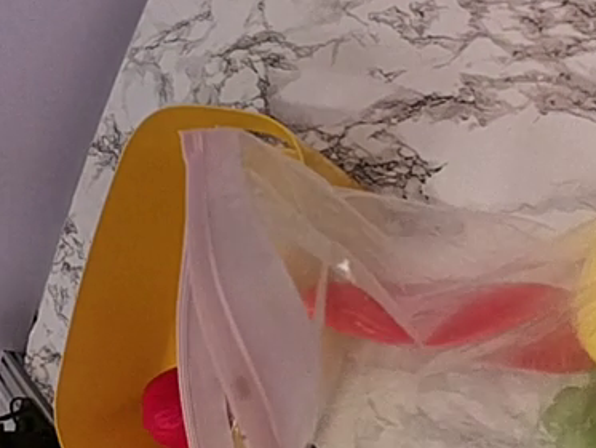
closer to camera: the spot at 390,69 or the spot at 312,23?
the spot at 390,69

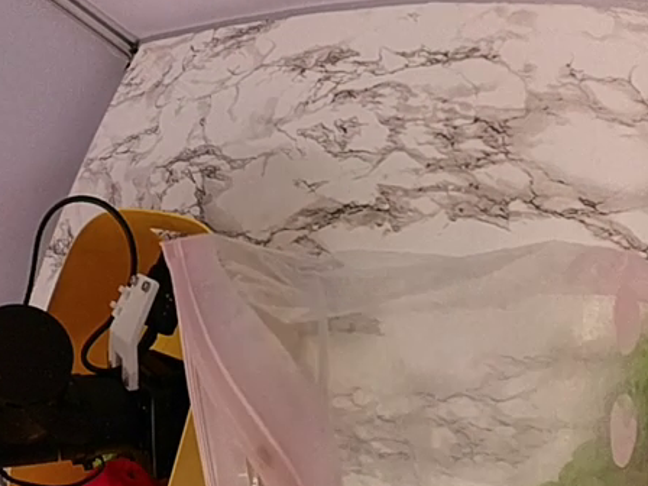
closer to camera: the spot at 467,2 or the spot at 94,42?
the spot at 467,2

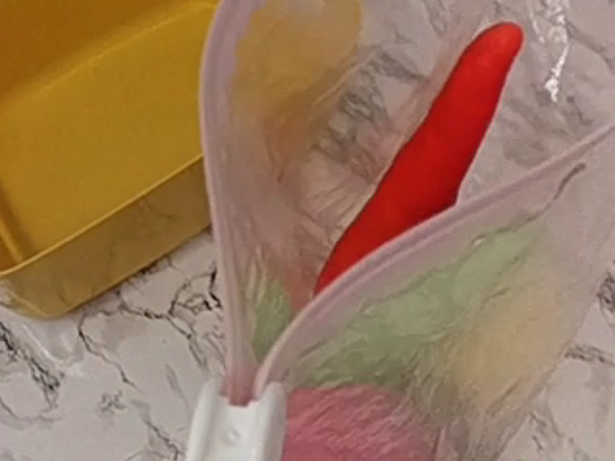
closer to camera: the spot at 20,78 or the spot at 56,278?
the spot at 56,278

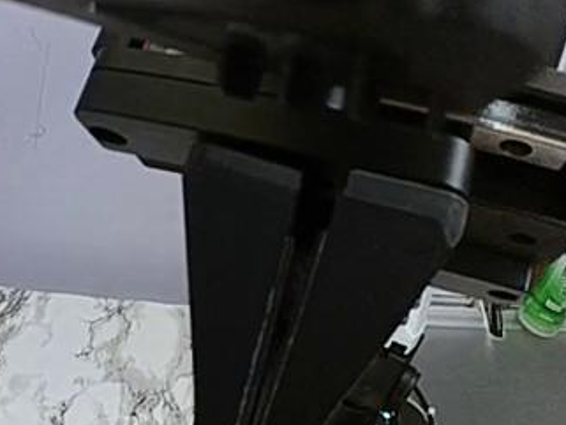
closer to camera: the spot at 443,314 or the spot at 316,235?
the spot at 316,235

